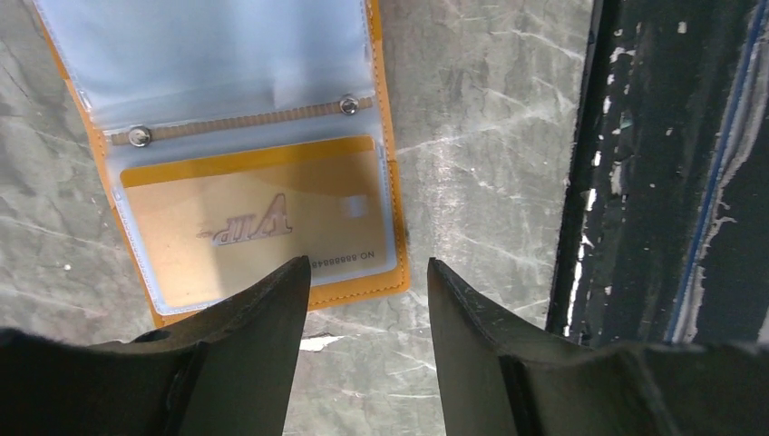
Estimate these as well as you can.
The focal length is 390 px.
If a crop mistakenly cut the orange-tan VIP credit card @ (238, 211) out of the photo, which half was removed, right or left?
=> Left.
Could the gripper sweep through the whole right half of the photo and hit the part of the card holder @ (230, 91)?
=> No.
